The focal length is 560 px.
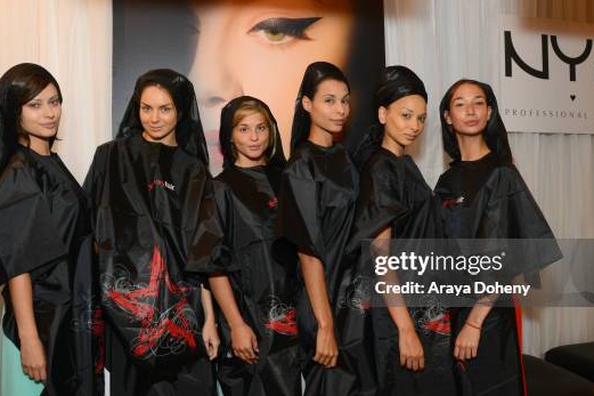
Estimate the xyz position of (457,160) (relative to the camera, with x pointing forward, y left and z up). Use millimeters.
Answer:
(2074, -599, 140)

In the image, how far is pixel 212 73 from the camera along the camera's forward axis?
2436mm

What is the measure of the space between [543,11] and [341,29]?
1.11 metres

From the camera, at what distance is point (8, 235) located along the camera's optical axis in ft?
5.38

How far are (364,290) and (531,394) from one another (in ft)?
3.07

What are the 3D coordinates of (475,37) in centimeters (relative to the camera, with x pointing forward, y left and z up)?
(273, -88, 79)

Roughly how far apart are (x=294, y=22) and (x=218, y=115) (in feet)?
1.82

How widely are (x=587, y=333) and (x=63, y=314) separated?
8.70 ft

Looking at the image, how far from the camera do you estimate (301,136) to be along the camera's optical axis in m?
1.96

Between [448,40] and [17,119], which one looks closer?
[17,119]

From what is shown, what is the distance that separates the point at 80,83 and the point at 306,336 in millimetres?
1412

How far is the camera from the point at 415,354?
1784 mm

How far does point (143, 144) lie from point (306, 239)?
631 millimetres

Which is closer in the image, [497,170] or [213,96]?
[497,170]

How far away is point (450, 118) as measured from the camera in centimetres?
204

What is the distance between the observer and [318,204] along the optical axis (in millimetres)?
1761

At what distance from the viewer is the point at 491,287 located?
188 cm

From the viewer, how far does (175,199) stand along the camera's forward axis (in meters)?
1.83

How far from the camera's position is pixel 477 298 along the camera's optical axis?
1884 mm

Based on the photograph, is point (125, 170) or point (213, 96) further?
point (213, 96)

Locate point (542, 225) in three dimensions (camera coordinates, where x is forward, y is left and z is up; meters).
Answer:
(1.90, -0.84, -0.09)
